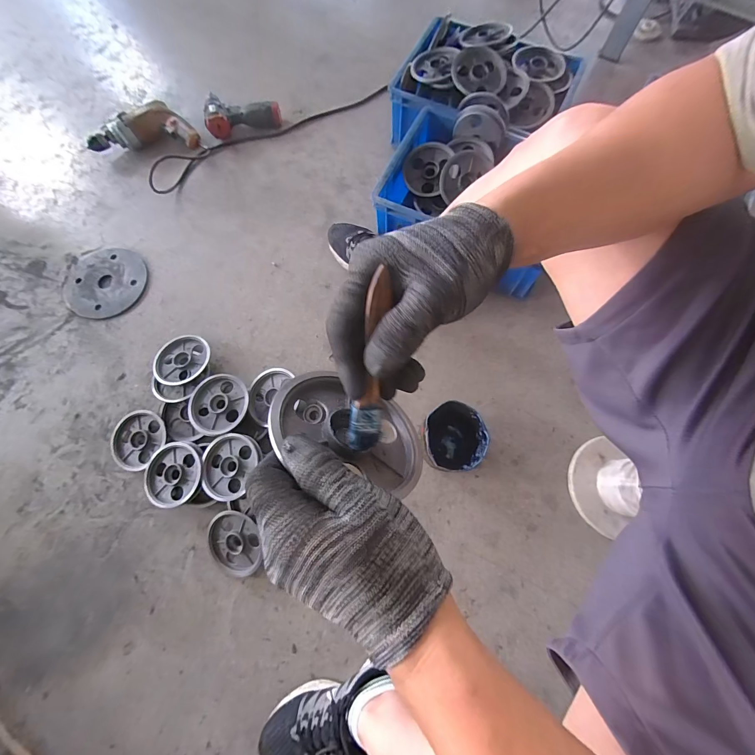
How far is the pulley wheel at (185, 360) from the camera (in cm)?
74.7
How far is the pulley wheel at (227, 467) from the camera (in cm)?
64.4
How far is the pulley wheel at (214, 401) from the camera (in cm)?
68.7
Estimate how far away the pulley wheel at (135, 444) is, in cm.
70.7
